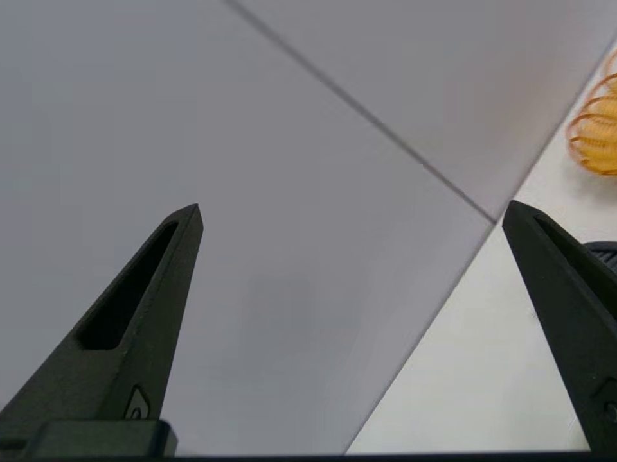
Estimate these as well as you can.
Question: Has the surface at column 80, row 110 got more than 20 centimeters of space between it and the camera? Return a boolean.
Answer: True

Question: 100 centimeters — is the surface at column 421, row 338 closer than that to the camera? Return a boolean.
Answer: True

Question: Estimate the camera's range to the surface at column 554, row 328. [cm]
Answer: 9.5 centimeters.

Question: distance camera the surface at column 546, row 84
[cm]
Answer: 49.6 centimeters.

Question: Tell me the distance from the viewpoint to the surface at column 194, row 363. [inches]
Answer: 17.1 inches.

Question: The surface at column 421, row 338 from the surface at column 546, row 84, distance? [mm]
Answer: 355 millimeters.

